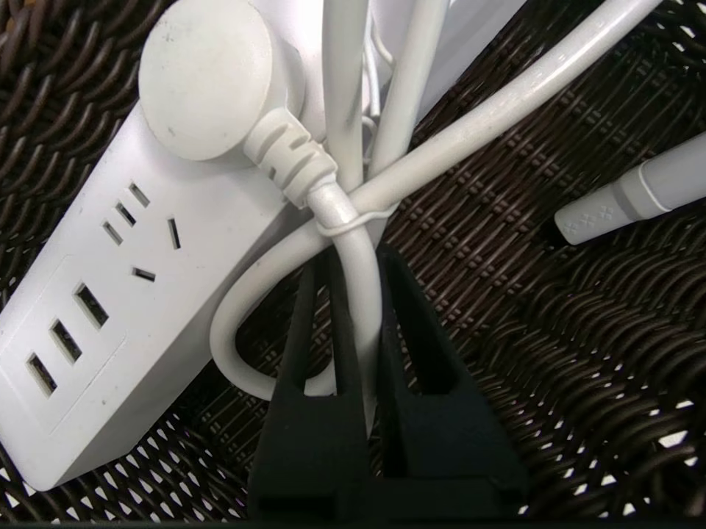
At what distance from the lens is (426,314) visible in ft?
0.339

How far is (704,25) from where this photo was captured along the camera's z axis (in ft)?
0.519

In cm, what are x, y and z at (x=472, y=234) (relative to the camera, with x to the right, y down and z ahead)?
(4.5, -1.2, 18.5)

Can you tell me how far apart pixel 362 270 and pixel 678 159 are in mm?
97

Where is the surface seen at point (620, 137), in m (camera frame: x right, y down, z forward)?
(0.095, -0.045, 0.175)

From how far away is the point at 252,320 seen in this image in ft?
0.649

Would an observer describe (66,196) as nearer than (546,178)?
Yes

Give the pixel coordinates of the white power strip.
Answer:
(127,294)

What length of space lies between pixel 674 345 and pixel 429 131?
0.110 meters

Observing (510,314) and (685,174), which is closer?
(685,174)

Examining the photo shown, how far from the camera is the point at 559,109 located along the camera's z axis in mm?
181

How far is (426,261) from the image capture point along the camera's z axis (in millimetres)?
189

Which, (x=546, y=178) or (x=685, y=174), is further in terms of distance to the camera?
(x=546, y=178)

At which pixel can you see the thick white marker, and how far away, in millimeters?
(679,184), 134 millimeters

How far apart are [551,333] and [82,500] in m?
0.168

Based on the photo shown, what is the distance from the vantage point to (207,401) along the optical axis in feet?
0.664

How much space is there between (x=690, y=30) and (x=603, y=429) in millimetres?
134

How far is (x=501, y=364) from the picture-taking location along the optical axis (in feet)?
0.562

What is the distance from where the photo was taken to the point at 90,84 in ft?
0.436
